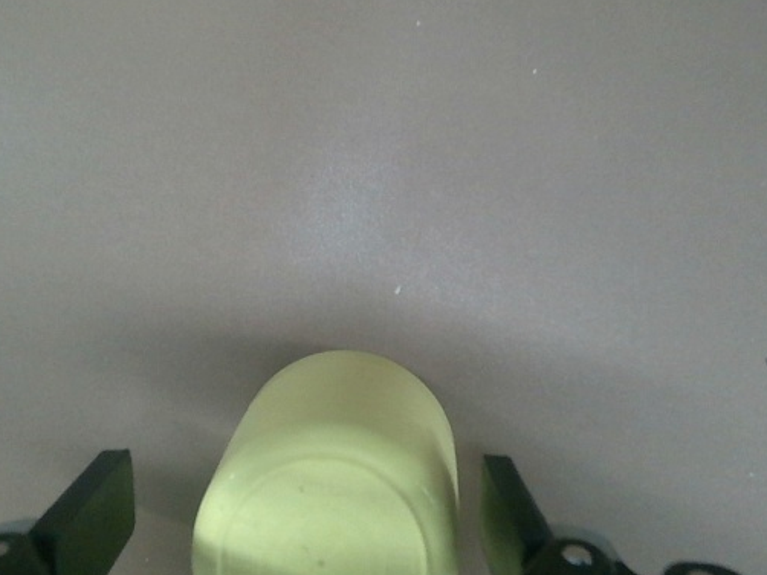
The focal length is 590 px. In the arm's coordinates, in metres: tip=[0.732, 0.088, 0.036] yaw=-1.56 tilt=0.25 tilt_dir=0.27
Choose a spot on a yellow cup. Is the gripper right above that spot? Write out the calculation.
Yellow cup: at (327, 513)
Where the gripper would land: (311, 470)
Gap right in the picture ≈ 0.009 m
Gap up in the picture ≈ 0.003 m
Picture right, in the arm's axes = (cos(yaw), sin(yaw)) = (cos(-1.56), sin(-1.56)) = (0.011, -1.000)
Picture up, in the arm's axes = (-sin(yaw), cos(yaw)) = (1.000, 0.011)
Move = gap right × picture right + gap up × picture up = 0.009 × (0.011, -1.000) + 0.003 × (1.000, 0.011) = (0.003, -0.009) m
New position = tip + move = (0.732, 0.088) + (0.003, -0.009) = (0.735, 0.079) m
Length of the move = √(0.003² + (-0.009)²) = 0.009 m
Lined up (within 0.02 m)? 0.009 < 0.02, so yes
